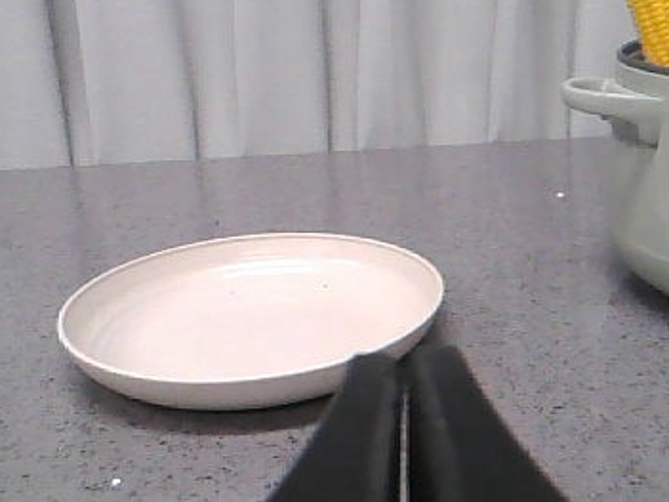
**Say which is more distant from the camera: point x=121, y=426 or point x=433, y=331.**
point x=433, y=331

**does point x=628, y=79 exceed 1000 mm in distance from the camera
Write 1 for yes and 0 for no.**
0

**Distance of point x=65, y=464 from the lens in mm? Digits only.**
407

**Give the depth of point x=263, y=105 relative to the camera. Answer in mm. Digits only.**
912

